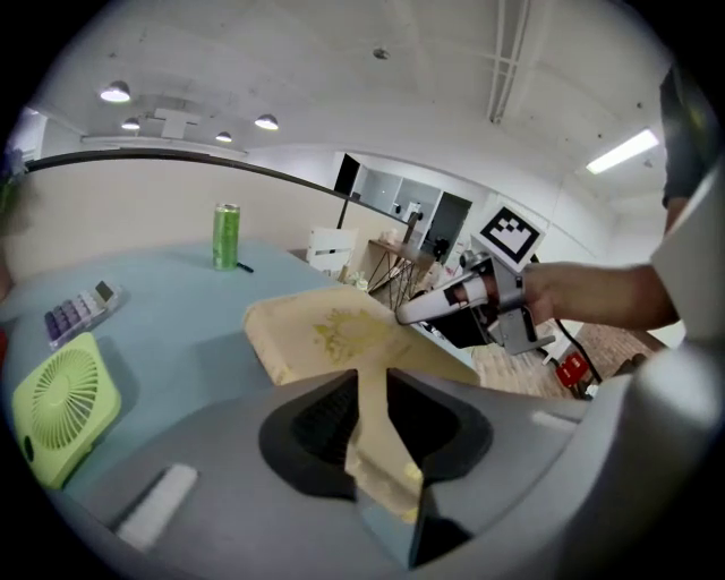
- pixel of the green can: (227, 236)
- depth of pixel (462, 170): 2.33 m
